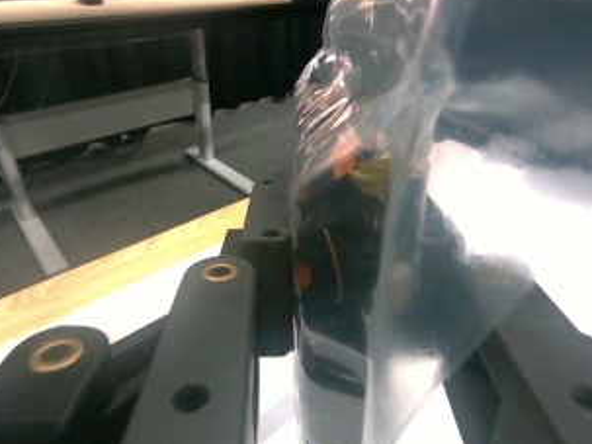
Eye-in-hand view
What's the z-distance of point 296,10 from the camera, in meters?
about 1.260 meters
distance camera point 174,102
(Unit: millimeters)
about 1741 millimeters
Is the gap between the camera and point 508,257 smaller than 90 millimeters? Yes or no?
yes
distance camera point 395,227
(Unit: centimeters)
about 7.2 centimeters
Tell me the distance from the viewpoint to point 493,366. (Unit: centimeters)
about 6.1 centimeters
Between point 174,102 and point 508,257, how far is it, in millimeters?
about 1826 millimeters
